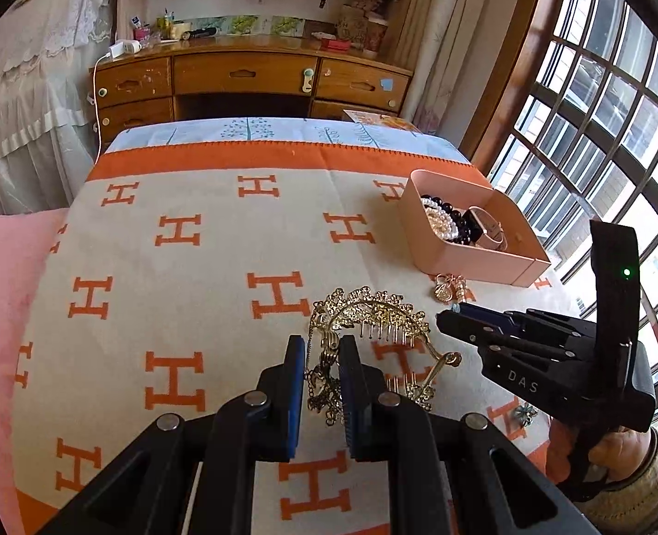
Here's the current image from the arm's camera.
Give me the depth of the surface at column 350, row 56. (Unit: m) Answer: 0.775 m
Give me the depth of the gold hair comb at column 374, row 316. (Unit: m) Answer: 0.140 m
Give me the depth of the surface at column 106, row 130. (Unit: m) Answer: 0.748 m
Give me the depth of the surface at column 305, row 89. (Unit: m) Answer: 0.847 m
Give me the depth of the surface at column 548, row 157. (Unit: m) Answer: 0.602 m
